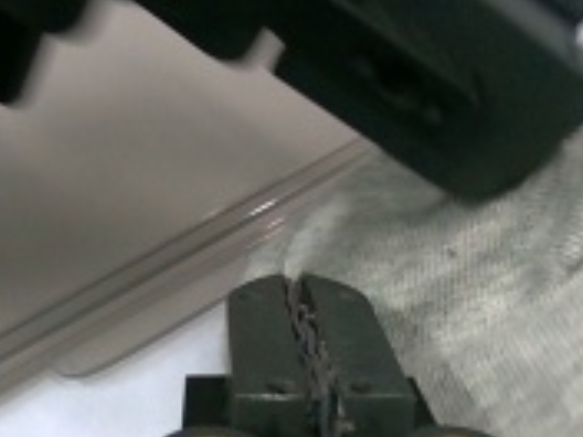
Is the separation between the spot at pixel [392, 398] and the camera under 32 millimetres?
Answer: No.
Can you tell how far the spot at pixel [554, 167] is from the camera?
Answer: Approximately 101 millimetres.
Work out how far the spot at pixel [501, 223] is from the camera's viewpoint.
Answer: Approximately 102 millimetres.
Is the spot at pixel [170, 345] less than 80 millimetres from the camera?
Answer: No.
